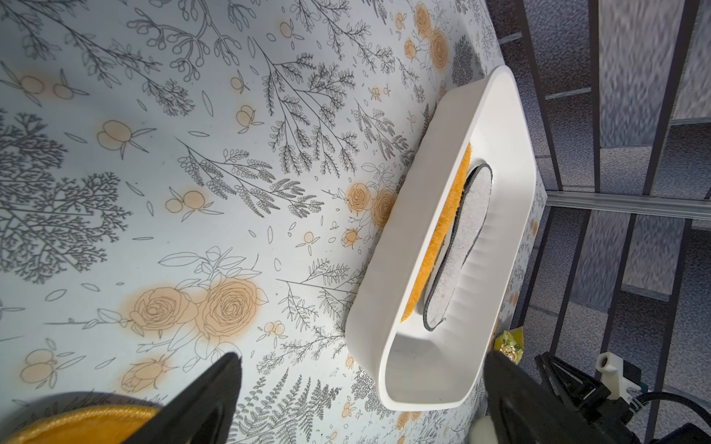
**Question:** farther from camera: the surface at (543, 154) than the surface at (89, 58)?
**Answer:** yes

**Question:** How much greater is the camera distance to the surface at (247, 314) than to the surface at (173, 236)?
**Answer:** roughly 38mm

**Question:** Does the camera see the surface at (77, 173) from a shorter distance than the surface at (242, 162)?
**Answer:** yes

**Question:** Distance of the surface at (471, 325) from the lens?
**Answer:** roughly 378mm

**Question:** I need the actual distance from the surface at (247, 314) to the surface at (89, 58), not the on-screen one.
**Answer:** roughly 165mm

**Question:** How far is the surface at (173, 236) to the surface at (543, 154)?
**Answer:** roughly 797mm

